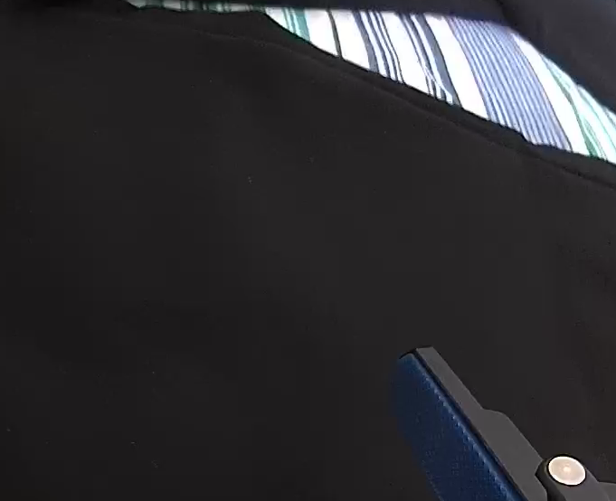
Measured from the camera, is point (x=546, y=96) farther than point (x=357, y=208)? yes
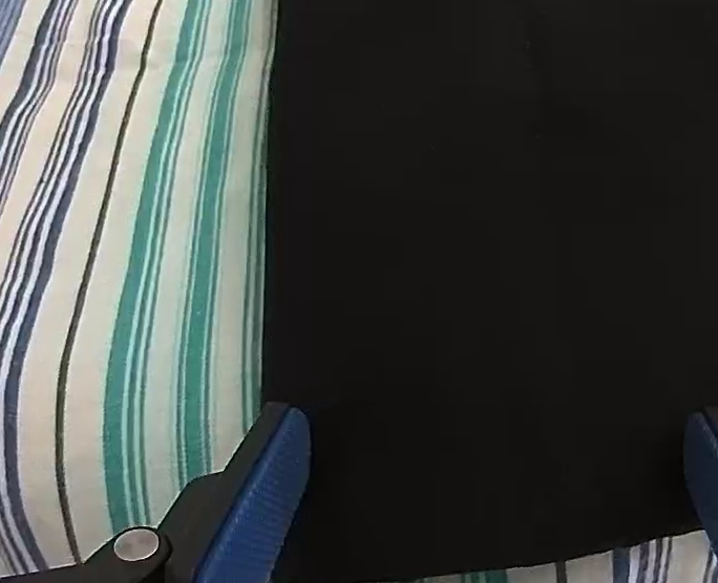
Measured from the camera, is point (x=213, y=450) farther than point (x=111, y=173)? no
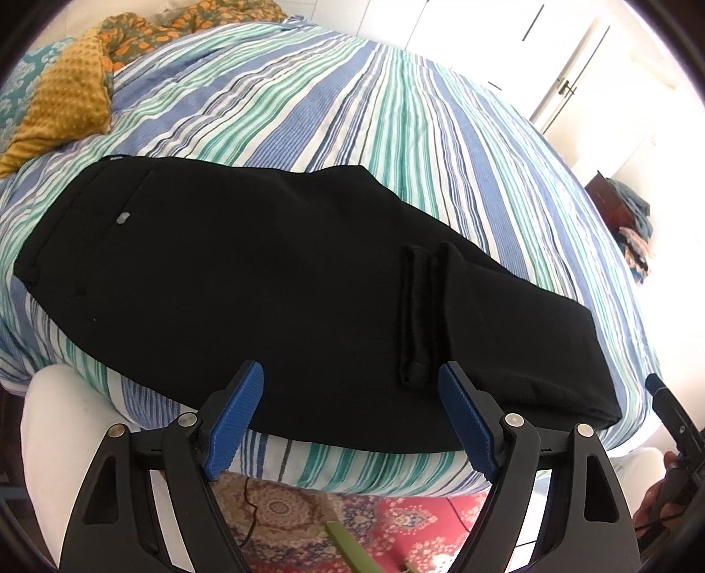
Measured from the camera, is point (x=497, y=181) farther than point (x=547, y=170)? no
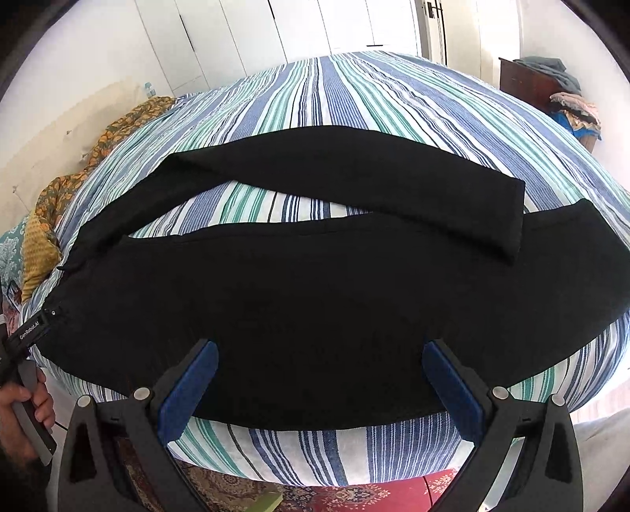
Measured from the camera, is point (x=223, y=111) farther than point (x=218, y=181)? yes
